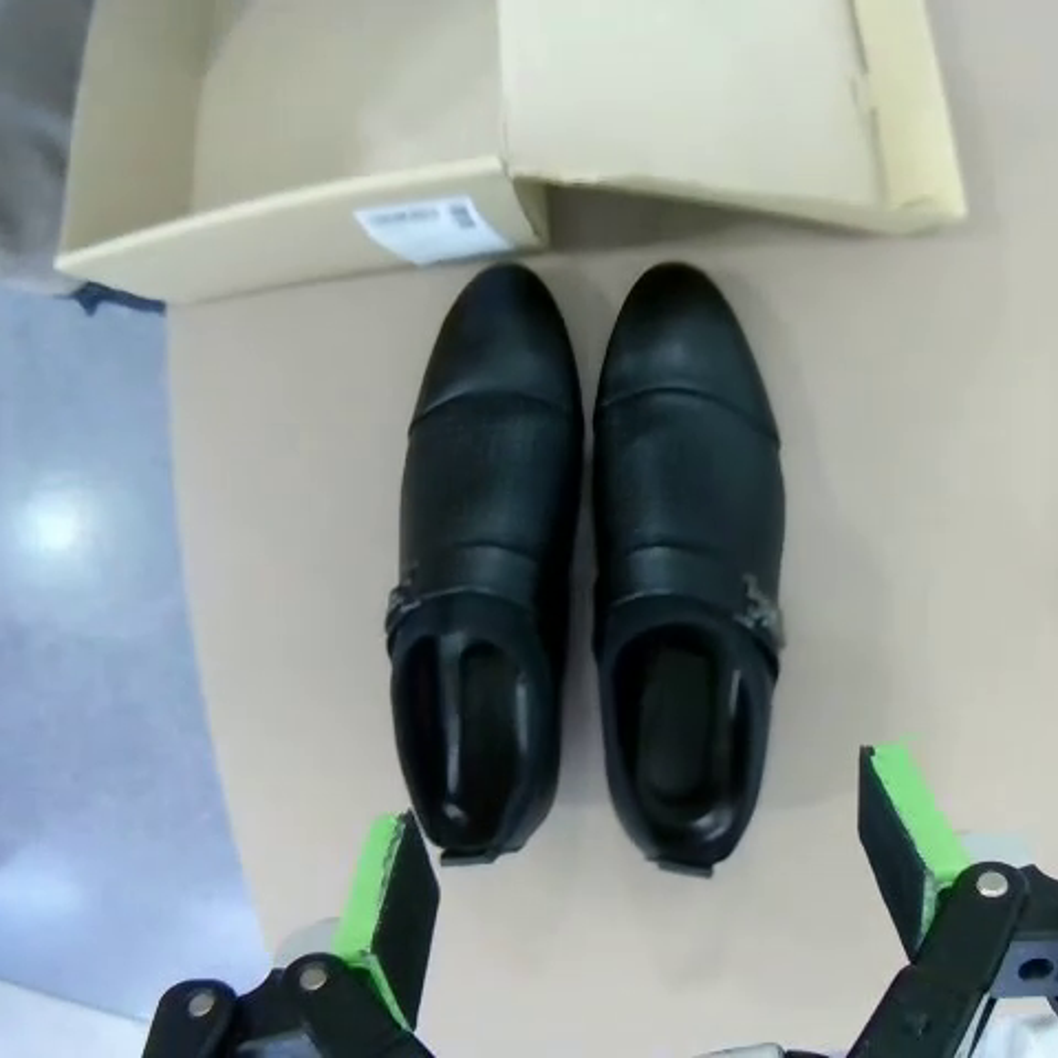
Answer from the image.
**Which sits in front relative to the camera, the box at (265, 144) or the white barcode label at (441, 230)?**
white barcode label

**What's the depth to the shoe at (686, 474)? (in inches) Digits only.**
13.3

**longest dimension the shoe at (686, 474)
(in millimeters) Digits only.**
276

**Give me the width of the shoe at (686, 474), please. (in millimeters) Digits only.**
82

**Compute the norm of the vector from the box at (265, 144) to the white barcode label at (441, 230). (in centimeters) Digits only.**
15.6

